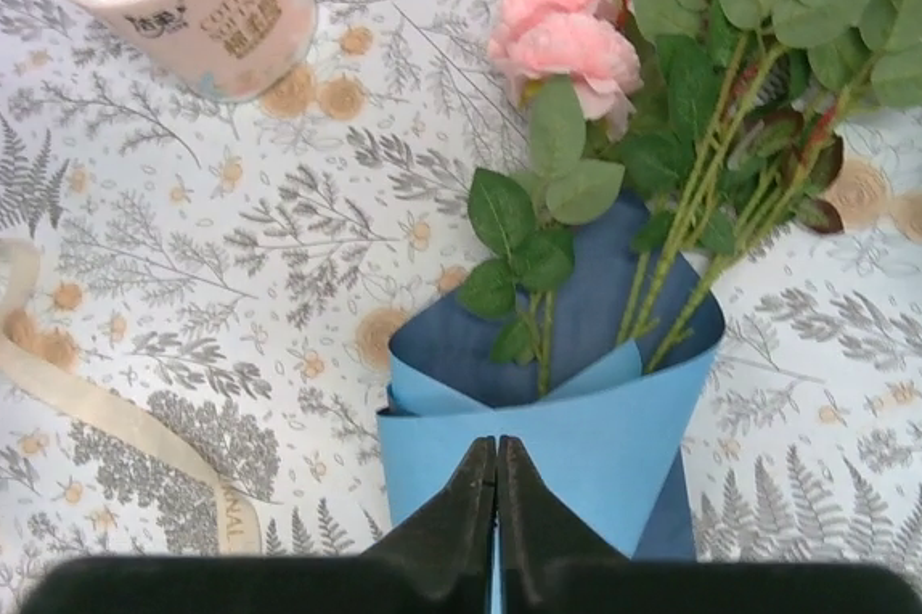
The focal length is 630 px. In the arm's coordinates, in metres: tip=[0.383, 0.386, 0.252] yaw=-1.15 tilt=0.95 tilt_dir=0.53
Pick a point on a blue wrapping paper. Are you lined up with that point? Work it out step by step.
Blue wrapping paper: pixel (601, 436)
Spot straight below the gripper: (550, 434)
Gap right in the picture ≈ 0.022 m
Gap up in the picture ≈ -0.001 m
Picture right, in the arm's axes = (cos(yaw), sin(yaw)) = (cos(-1.15), sin(-1.15)) = (0.408, -0.913)
Picture up, in the arm's axes = (-sin(yaw), cos(yaw)) = (0.913, 0.408)
Move = gap right × picture right + gap up × picture up = 0.022 × (0.408, -0.913) + (-0.001) × (0.913, 0.408) = (0.008, -0.020) m
New position = tip + move = (0.383, 0.386) + (0.008, -0.020) = (0.391, 0.366) m
Length of the move = √(0.008² + (-0.020)²) = 0.022 m
Lined up (within 0.02 m)? 0.022 ≥ 0.02, so no
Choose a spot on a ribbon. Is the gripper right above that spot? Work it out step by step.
Ribbon: pixel (47, 383)
Spot straight below the gripper: (550, 434)
Gap right in the picture ≈ -0.358 m
Gap up in the picture ≈ 0.031 m
Picture right, in the arm's axes = (cos(yaw), sin(yaw)) = (cos(-1.15), sin(-1.15)) = (0.408, -0.913)
Picture up, in the arm's axes = (-sin(yaw), cos(yaw)) = (0.913, 0.408)
Move = gap right × picture right + gap up × picture up = -0.358 × (0.408, -0.913) + 0.031 × (0.913, 0.408) = (-0.118, 0.340) m
New position = tip + move = (0.383, 0.386) + (-0.118, 0.340) = (0.265, 0.726) m
Length of the move = √((-0.118)² + 0.340²) = 0.360 m
Lined up (within 0.02 m)? 0.360 ≥ 0.02, so no
